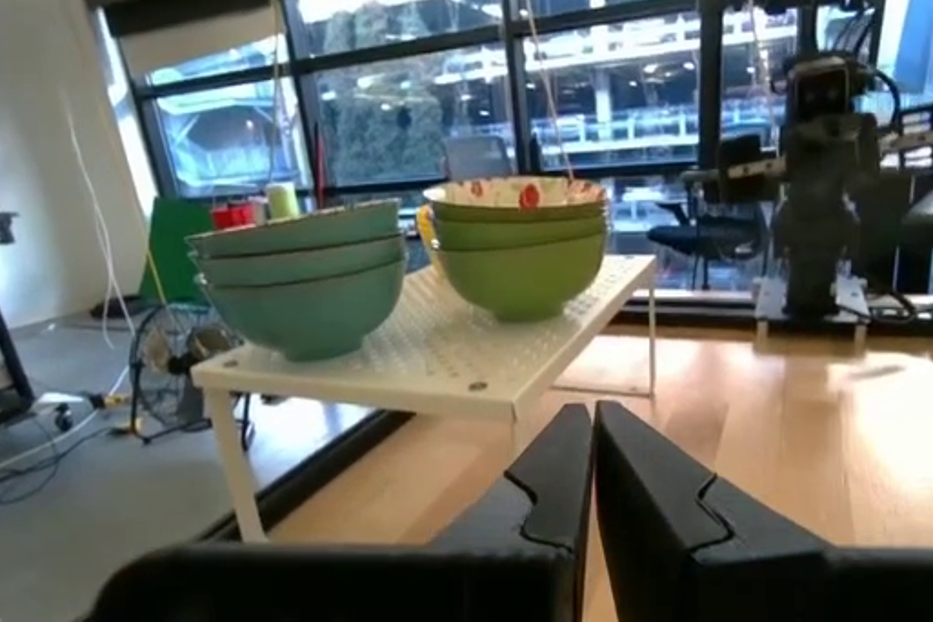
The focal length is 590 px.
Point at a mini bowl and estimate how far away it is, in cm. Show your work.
Location: (519, 280)
Edge pixels: (455, 289), (596, 274)
Span in pixels = √((596 - 455)² + (289 - 274)²) = 142 px
Actual span ≈ 9.1 cm
Distance = focal length · actual span / span in pixels = 590 · 9.1 / 142 = 37.8 cm
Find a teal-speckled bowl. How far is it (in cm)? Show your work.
Location: (300, 266)
Edge pixels: (202, 272), (405, 252)
Span in pixels = √((405 - 202)² + (272 - 252)²) = 204 px
Actual span ≈ 10.8 cm
Distance = focal length · actual span / span in pixels = 590 · 10.8 / 204 = 31.2 cm
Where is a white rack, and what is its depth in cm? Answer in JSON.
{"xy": [446, 362], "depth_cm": 33.3}
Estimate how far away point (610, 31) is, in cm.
301.2
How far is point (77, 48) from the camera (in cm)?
409.7
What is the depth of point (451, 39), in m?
3.331
